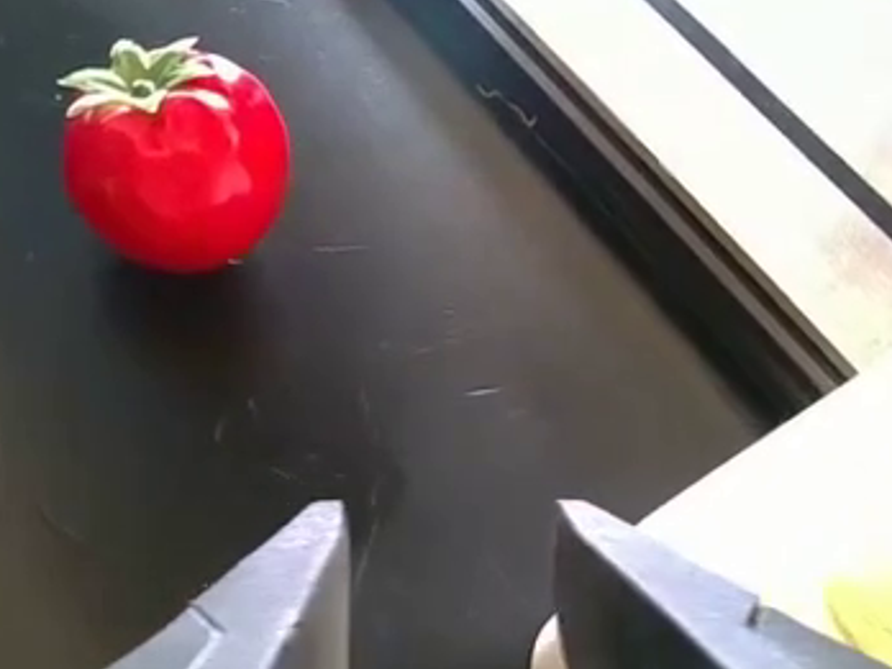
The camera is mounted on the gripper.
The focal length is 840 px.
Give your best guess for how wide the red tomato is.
Close to 0.065 meters.

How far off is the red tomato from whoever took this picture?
It's about 0.236 meters away.

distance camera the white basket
It's 0.261 meters away.

